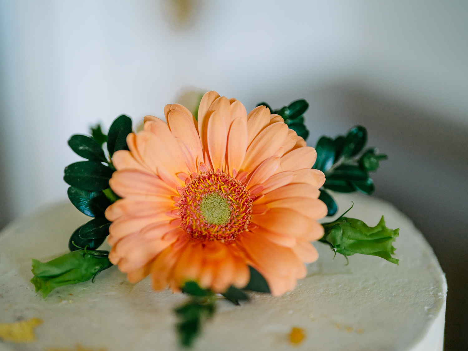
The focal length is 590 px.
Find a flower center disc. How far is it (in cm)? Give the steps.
Pixel: (215, 207)
Endpoints: (179, 210), (252, 204)
Size in pixels = √((252 - 179)² + (210 - 204)²) = 73 px
Actual size ≈ 3.3 cm
Distance from the camera = focal length × actual size / size in pixels = 590 × 3.3 / 73 = 26.7 cm
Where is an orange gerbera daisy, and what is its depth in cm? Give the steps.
Pixel: (214, 199)
Endpoints: (107, 210), (319, 194)
Size in pixels = √((319 - 107)² + (210 - 194)²) = 213 px
Actual size ≈ 9.2 cm
Distance from the camera = focal length × actual size / size in pixels = 590 × 9.2 / 213 = 25.5 cm
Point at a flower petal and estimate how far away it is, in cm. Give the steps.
Pixel: (289, 223)
Endpoints: (253, 214), (323, 231)
Size in pixels = √((323 - 253)² + (231 - 214)²) = 72 px
Actual size ≈ 3.0 cm
Distance from the camera = focal length × actual size / size in pixels = 590 × 3.0 / 72 = 24.6 cm
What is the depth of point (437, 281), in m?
0.286
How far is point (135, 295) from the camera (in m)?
0.271
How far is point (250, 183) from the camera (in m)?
0.266
